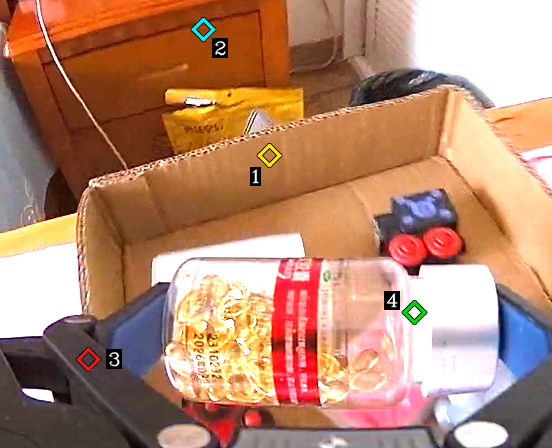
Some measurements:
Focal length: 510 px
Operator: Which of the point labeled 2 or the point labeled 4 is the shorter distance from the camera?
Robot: The point labeled 4
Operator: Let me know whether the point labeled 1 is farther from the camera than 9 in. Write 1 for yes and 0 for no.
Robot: 1
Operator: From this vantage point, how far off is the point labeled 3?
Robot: 3.3 in
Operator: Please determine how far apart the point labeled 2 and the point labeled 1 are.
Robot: 21.7 in
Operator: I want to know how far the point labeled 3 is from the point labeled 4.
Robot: 3.0 in
